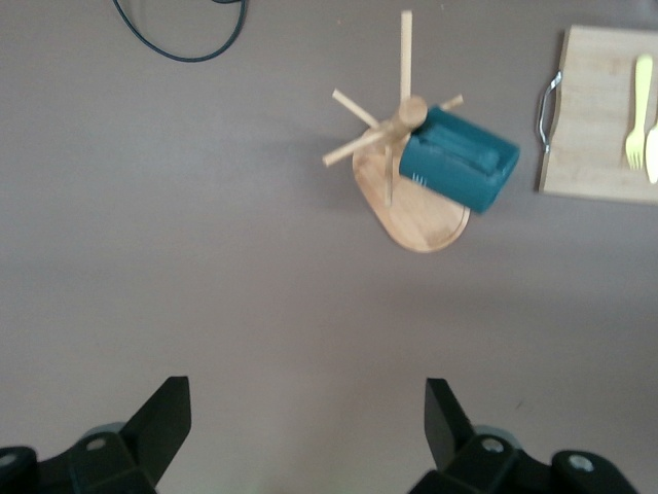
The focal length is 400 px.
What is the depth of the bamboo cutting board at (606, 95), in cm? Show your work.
Actual size ≈ 24.2 cm
Opposite edges: (598, 198), (612, 28)
Size in pixels = √((612 - 598)² + (198 - 28)²) = 171 px
Depth = focal length · actual size / size in pixels = 400 · 24.2 / 171 = 56.6 cm
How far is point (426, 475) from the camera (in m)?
0.09
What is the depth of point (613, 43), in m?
0.57
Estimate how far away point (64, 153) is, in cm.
64.1
